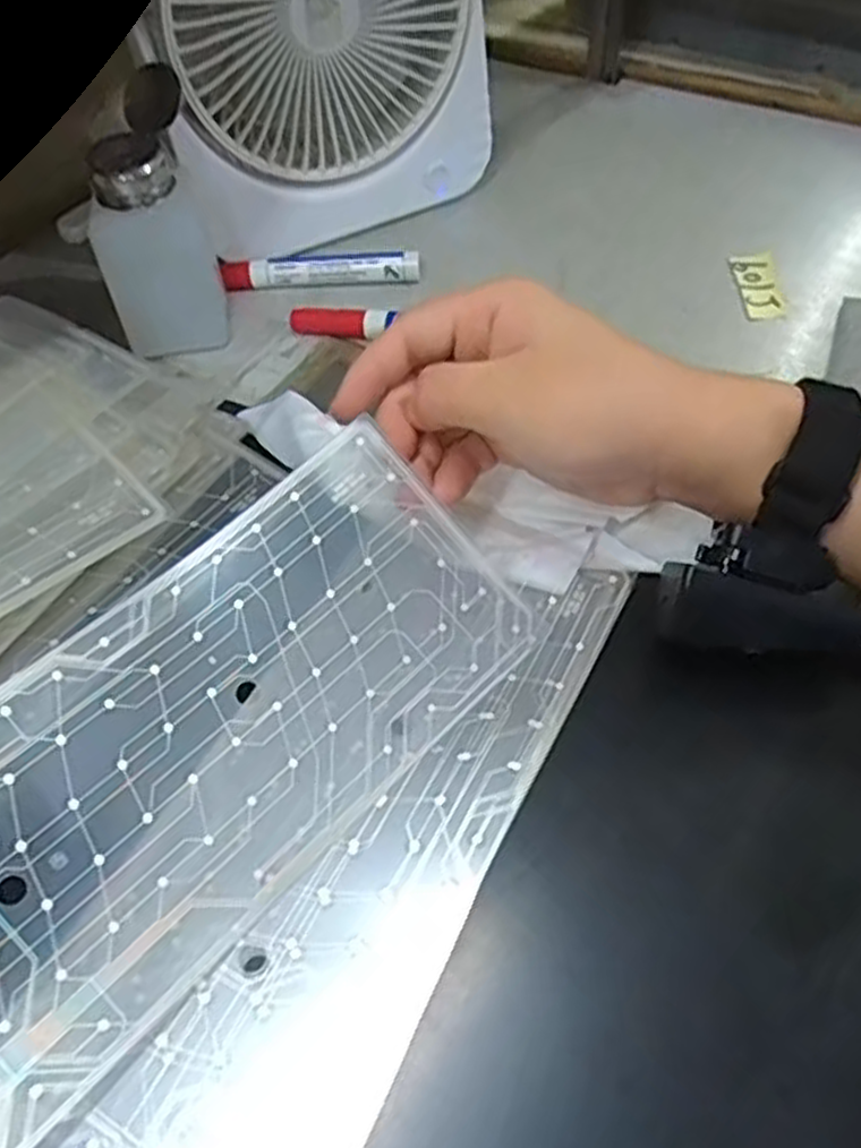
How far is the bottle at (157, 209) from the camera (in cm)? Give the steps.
Opposite edges: (142, 64), (207, 350)
True size ≈ 14.9 cm
Size in pixels = √((207 - 142)² + (350 - 64)²) = 293 px
Focal length ≈ 870 px
Distance from the camera = focal length · true size / size in pixels = 870 · 14.9 / 293 = 44.2 cm
